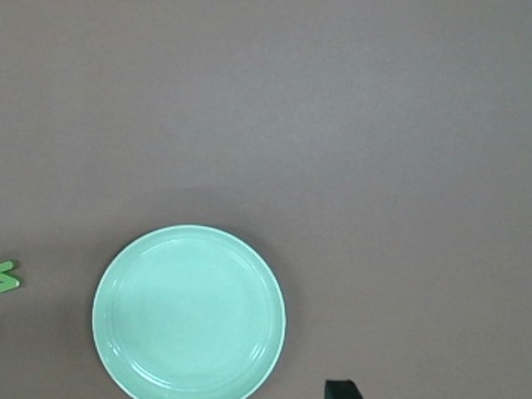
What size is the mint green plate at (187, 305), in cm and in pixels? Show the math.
Real span ≈ 20.0 cm
Edge pixels: (121, 252), (257, 388)
Span in pixels = √((257 - 121)² + (388 - 252)²) = 192 px
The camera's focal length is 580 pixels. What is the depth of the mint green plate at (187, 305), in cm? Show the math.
Depth = focal length · real span / span in pixels = 580 · 20.0 / 192 = 60.4 cm
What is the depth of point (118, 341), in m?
0.61
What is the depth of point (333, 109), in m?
0.60
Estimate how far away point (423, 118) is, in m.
0.60
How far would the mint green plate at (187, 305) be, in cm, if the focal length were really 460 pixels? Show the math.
Depth = focal length · real span / span in pixels = 460 · 20.0 / 192 = 47.9 cm
